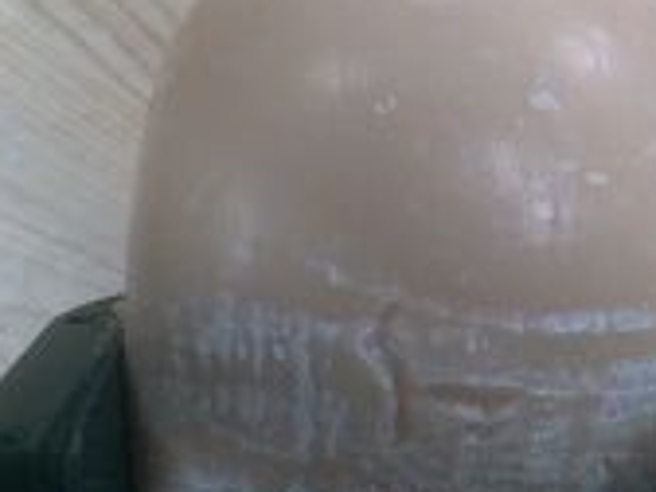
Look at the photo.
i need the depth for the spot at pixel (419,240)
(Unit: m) 0.065 m.
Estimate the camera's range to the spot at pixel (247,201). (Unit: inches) 2.6 in.
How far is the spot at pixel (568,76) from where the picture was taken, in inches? 2.6 in.
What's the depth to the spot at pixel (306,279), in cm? 6.6 cm.
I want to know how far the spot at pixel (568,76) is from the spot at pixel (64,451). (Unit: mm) 49 mm.
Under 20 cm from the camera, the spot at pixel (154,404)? Yes.
